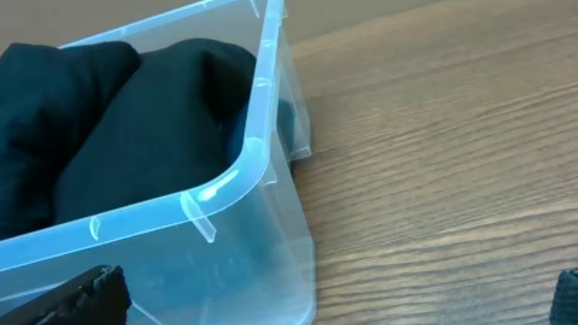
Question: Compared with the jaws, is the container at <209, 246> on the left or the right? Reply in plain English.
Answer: To center on the container at <209, 246>, the arm must translate left.

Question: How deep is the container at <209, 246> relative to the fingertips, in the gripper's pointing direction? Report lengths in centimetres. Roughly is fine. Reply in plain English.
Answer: Ignoring sideways offset, the container at <209, 246> is ahead of the fingertips along the tool axis by 9 cm.

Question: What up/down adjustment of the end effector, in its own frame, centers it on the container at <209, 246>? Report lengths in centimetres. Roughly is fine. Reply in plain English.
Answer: The TCP, moving up or down in the tool frame to center on the container at <209, 246>, needs to go 6 cm down.

